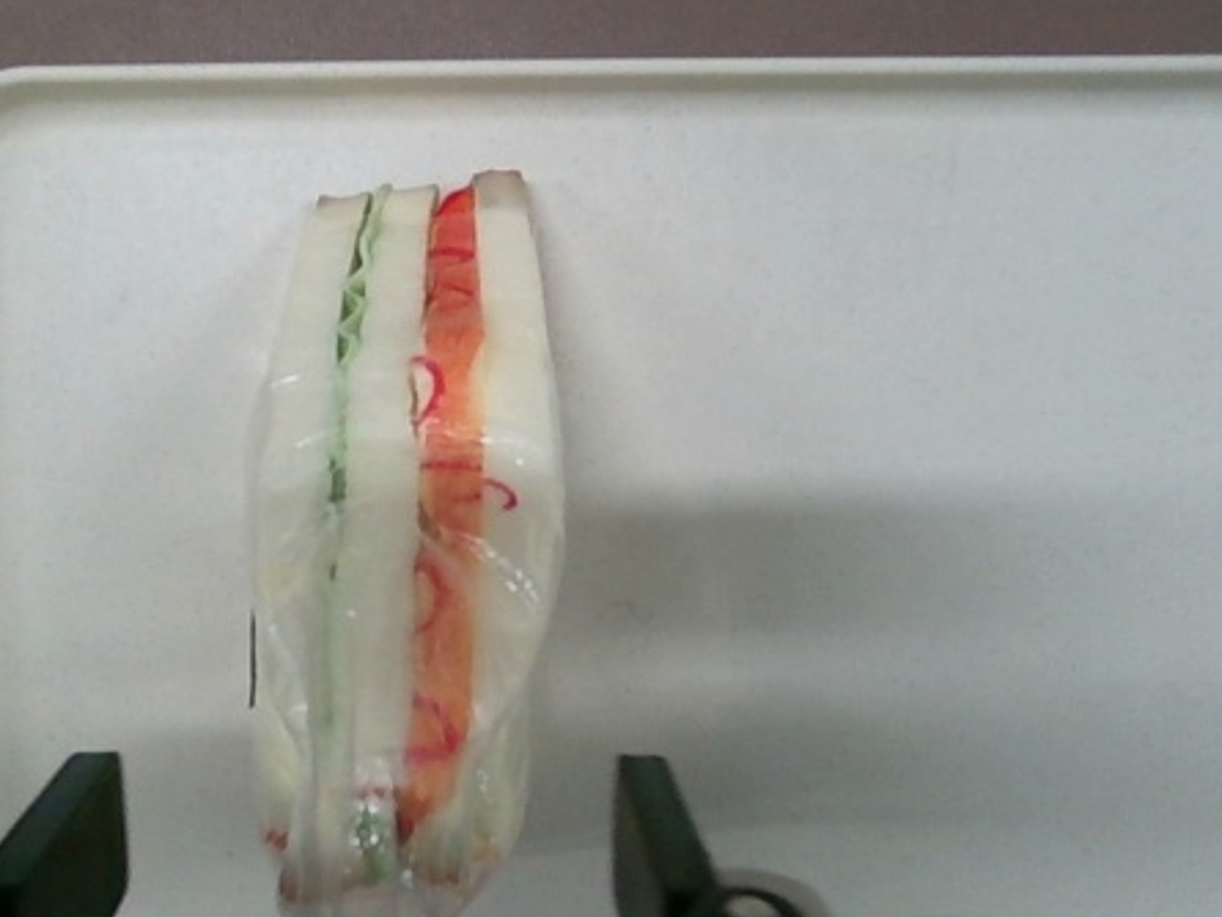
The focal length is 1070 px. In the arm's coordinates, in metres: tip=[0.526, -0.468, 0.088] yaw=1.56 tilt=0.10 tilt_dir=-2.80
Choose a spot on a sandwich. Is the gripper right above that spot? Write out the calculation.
Sandwich: pixel (407, 602)
Going straight down, the gripper lands at: (376, 788)
Gap right in the image ≈ 0.006 m
Gap up in the image ≈ 0.029 m
Image right, in the arm's axes = (cos(yaw), sin(yaw)) = (cos(1.56), sin(1.56)) = (0.011, 1.000)
Image up, in the arm's axes = (-sin(yaw), cos(yaw)) = (-1.000, 0.011)
Move = gap right × image right + gap up × image up = 0.006 × (0.011, 1.000) + 0.029 × (-1.000, 0.011) = (-0.029, 0.006) m
Goal = tip + move = (0.526, -0.468) + (-0.029, 0.006) = (0.497, -0.462) m
Distance to move = √((-0.029)² + 0.006²) = 0.030 m
Lined up (within 0.02 m)? 0.030 ≥ 0.02, so no
